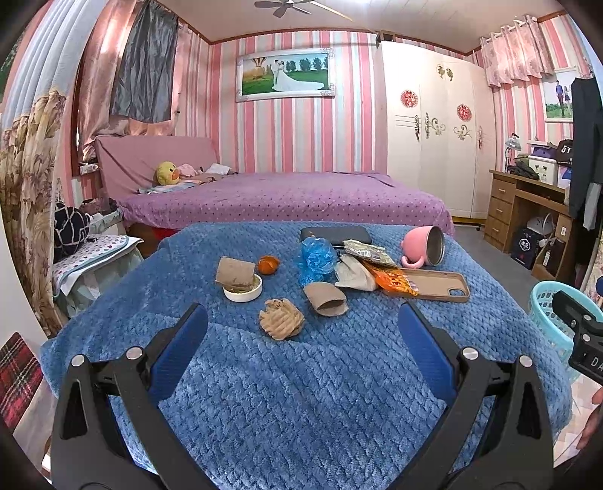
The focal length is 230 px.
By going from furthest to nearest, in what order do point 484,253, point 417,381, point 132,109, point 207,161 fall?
1. point 207,161
2. point 484,253
3. point 132,109
4. point 417,381

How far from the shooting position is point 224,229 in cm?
57.1

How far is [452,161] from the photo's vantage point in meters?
2.169

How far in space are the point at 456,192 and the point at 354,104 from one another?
5.559ft

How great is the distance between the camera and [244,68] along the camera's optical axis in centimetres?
250.4

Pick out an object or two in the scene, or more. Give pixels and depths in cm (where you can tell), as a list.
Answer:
- cardboard tube (325, 298): 28.3 cm
- white plank ceiling (396, 14)
- blue quilted blanket (301, 395): 17.7 cm

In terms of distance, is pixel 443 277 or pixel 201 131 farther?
pixel 201 131

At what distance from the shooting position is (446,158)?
216.9cm

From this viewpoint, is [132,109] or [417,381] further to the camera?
[132,109]

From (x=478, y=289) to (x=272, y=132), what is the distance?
302.6 cm

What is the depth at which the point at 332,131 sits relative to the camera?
277.6 centimetres

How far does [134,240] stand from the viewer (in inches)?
27.06

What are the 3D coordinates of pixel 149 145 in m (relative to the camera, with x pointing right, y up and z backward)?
(-1.378, 0.860, -1.656)

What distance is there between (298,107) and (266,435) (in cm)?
317.2

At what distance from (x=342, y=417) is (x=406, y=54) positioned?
3018 millimetres

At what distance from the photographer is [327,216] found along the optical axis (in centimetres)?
113.2

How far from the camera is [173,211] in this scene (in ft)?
3.939

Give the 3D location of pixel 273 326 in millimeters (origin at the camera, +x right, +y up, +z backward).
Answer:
(-30, -94, -241)
